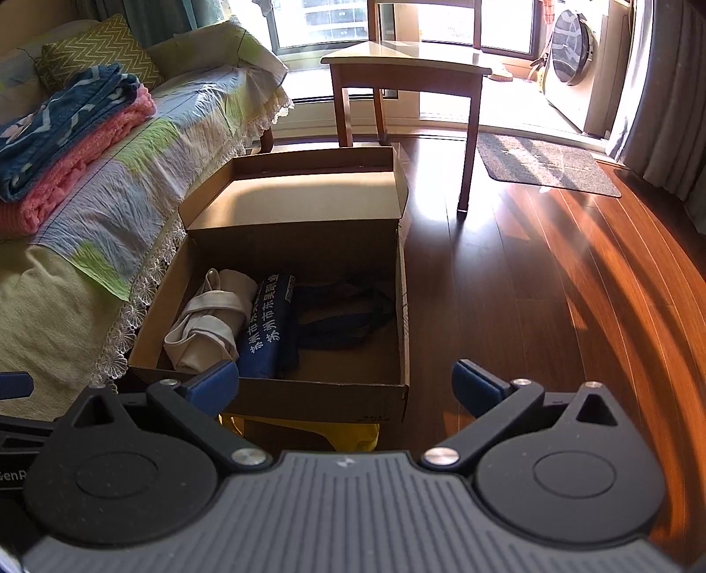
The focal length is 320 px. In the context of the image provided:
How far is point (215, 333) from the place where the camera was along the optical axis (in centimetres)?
39.1

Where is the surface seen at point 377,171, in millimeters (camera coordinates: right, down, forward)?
(60, -200, 561)

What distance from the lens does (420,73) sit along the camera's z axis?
0.636 metres

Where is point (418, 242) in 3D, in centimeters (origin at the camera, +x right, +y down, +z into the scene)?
(19.1, -10.5, 81.3)

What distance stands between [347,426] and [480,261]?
0.524 meters

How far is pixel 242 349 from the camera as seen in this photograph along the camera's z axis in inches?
16.21

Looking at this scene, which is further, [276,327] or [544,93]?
[544,93]

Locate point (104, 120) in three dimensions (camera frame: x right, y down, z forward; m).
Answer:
(-0.420, -0.286, 0.408)

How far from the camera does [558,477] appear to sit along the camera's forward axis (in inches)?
1.70

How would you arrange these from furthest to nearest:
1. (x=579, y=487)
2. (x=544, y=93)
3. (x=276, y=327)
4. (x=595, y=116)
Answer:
(x=544, y=93)
(x=595, y=116)
(x=276, y=327)
(x=579, y=487)

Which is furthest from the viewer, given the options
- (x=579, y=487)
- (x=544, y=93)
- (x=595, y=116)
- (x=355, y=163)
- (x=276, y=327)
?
(x=544, y=93)

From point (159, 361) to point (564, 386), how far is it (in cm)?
69.4

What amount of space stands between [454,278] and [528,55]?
2673mm

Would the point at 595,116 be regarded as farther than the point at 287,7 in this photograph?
No

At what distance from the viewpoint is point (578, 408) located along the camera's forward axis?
0.064 meters

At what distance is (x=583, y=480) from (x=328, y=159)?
615 mm

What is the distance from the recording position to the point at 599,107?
1127 millimetres

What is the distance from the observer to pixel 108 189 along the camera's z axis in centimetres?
43.0

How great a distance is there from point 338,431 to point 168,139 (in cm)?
62.7

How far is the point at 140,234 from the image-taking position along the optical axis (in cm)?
50.9

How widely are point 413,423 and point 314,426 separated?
0.199 m

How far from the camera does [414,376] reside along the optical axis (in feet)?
1.902

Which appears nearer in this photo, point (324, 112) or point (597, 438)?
point (597, 438)
